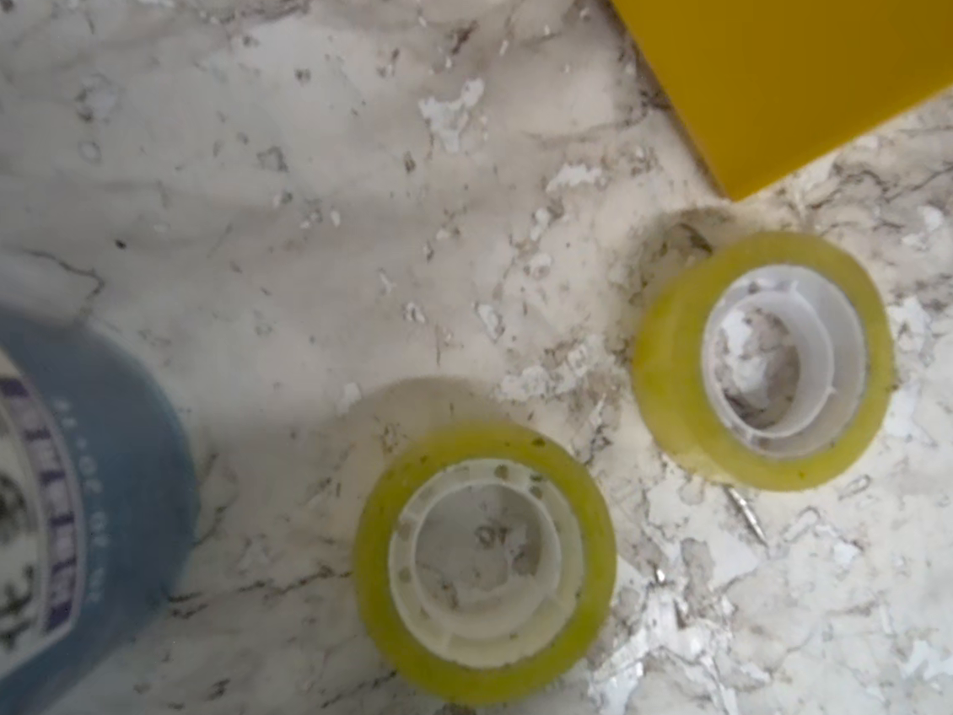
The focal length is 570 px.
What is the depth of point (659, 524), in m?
0.128
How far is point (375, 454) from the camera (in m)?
0.117
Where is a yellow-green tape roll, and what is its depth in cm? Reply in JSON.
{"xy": [485, 645], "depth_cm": 10.8}
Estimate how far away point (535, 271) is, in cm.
12.2
